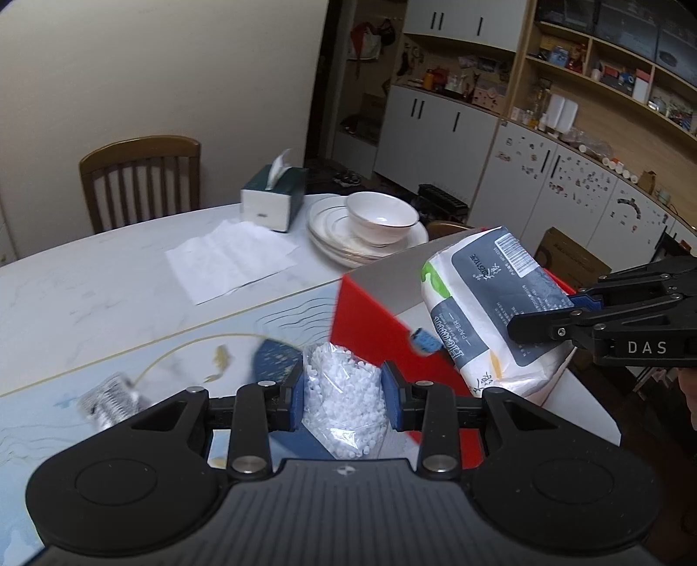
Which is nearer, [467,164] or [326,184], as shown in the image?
[467,164]

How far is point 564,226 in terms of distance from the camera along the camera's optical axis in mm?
1556

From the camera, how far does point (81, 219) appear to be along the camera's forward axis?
2.918 feet

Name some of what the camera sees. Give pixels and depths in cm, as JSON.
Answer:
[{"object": "red-sided box", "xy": [370, 318], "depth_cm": 29.4}, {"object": "silver foil packet", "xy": [111, 399], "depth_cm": 24.6}]

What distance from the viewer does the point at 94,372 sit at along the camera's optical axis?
0.912 ft

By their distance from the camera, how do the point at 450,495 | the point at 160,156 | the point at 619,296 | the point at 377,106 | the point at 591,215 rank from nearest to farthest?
the point at 450,495 < the point at 619,296 < the point at 160,156 < the point at 591,215 < the point at 377,106

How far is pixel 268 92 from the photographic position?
1078mm

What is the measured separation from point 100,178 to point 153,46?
19.37 inches

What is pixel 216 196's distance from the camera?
1228 millimetres

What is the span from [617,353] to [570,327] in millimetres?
33

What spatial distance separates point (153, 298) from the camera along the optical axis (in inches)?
15.11

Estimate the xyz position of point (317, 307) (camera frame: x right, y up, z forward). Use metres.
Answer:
(-0.036, -0.023, 0.430)

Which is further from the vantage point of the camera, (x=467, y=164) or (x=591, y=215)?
(x=467, y=164)

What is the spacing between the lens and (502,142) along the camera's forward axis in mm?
1725

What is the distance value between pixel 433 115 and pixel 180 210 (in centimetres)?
185.3

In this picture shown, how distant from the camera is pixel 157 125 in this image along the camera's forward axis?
2.957 feet

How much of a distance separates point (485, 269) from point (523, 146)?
6.328 ft

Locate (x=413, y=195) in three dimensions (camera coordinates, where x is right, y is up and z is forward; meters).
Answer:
(0.558, 0.780, 2.566)
